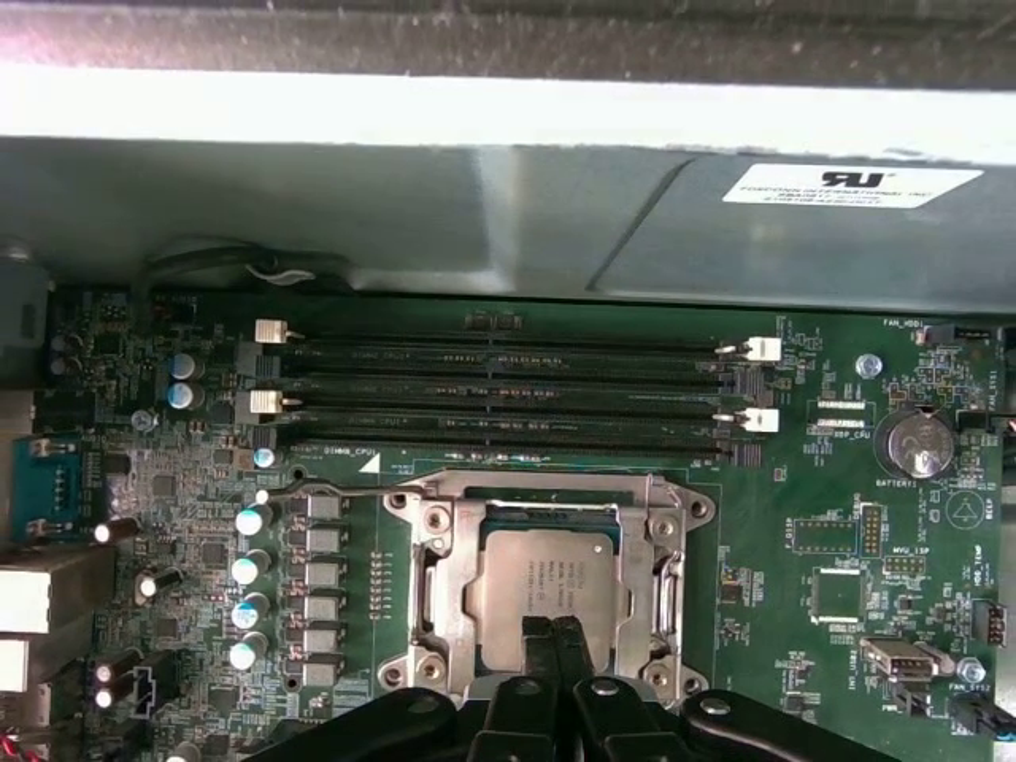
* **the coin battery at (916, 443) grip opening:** 2.3 centimetres
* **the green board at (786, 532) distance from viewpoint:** 19.7 centimetres
